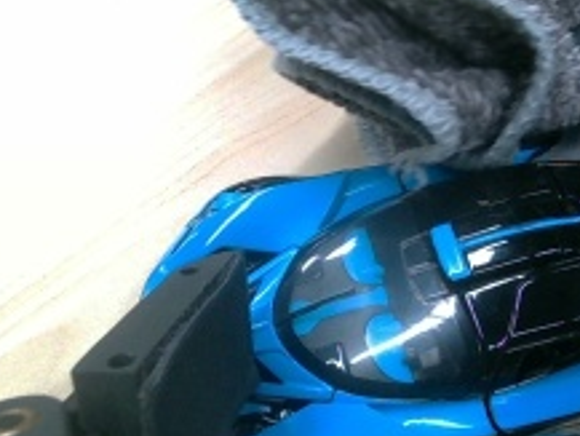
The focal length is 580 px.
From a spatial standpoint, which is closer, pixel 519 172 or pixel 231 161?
pixel 519 172

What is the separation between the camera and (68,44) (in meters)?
0.20

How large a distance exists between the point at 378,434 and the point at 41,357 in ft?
0.26

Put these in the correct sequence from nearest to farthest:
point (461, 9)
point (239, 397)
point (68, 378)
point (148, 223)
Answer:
point (239, 397)
point (461, 9)
point (68, 378)
point (148, 223)

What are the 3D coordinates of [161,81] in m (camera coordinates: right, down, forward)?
(-0.036, -0.040, 0.183)

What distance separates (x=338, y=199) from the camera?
0.12m

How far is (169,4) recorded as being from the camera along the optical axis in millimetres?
205

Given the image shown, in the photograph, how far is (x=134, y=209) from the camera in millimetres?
155

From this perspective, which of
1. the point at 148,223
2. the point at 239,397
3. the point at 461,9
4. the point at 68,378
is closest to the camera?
the point at 239,397

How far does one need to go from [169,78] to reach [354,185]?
8.5cm

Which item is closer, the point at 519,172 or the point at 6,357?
the point at 519,172

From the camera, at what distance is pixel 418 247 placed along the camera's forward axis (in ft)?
0.34

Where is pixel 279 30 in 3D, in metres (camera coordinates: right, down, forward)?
(-0.001, -0.033, 0.107)

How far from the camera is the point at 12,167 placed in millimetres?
167

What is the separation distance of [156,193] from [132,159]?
0.047 feet

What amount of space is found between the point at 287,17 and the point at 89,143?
0.08m

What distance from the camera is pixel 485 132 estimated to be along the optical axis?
0.350 feet

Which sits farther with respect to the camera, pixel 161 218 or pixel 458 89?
pixel 161 218

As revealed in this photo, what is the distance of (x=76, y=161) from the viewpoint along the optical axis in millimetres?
166

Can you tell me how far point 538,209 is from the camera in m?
0.10

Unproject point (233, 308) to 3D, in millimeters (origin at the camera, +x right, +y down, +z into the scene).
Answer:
(-8, 13, 85)

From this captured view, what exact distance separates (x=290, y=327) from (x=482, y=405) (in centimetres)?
3.7
